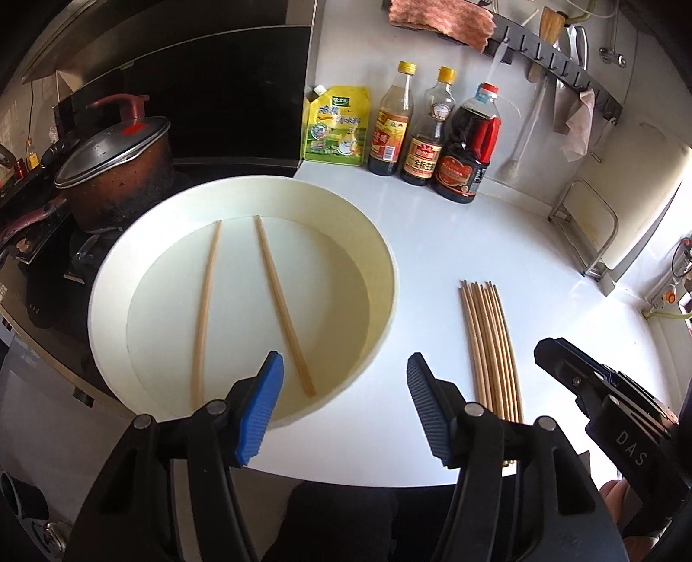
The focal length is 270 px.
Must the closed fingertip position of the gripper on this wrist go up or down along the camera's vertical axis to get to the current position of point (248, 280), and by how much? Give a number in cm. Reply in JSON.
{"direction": "up", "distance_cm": 4.5}

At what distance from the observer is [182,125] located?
41.0cm

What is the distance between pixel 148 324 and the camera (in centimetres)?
20.9

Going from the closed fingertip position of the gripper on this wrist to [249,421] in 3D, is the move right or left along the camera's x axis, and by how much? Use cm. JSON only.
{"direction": "left", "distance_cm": 3.0}

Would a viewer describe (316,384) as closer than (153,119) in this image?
Yes

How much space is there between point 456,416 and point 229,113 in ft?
1.881

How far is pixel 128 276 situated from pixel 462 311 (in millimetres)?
397

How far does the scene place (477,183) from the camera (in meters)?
0.453

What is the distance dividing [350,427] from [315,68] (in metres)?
0.581

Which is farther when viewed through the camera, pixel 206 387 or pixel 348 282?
pixel 348 282

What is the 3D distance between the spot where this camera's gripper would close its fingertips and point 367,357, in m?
0.042

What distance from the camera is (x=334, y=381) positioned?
0.208 metres

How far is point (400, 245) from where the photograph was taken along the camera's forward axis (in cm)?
37.0

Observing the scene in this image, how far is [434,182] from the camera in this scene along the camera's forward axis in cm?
49.8

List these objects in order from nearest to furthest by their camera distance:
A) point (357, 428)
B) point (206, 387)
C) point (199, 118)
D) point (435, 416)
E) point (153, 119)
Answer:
1. point (435, 416)
2. point (206, 387)
3. point (357, 428)
4. point (153, 119)
5. point (199, 118)

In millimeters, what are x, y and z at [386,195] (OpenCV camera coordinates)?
(75, -172, 456)

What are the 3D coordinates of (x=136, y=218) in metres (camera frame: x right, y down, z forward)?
(-0.271, -0.092, 0.255)

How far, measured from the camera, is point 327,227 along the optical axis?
1.025ft

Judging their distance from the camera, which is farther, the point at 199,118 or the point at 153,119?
the point at 199,118

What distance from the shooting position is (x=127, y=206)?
232 mm

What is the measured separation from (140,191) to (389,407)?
374 millimetres

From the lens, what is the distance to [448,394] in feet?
0.271

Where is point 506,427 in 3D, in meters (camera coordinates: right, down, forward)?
(0.053, 0.045, 0.066)

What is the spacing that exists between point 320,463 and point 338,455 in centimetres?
1.7

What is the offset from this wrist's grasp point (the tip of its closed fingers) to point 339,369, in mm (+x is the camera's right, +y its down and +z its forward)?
(-5, 32, 86)

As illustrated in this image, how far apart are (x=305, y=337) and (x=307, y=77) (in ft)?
1.445

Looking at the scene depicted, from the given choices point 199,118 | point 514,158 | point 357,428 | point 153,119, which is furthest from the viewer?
point 514,158
